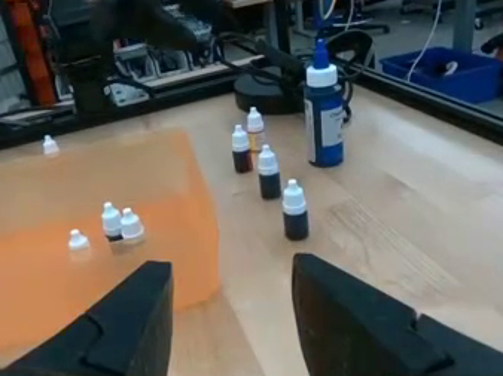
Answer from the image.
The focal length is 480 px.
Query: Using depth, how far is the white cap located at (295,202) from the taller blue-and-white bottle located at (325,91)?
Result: 5.1 inches.
